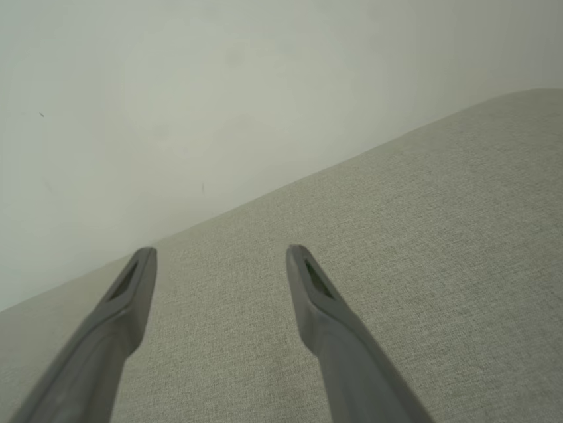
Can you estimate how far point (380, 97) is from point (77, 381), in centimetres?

61.0 cm

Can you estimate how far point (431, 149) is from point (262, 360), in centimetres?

30.2 cm

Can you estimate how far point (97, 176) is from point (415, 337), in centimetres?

58.9 cm

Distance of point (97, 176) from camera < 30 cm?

nope

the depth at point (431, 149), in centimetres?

39.4 cm

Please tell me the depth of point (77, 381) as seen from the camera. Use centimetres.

5.7 cm

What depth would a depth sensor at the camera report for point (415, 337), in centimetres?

20.3 cm

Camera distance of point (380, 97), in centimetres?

58.8 cm

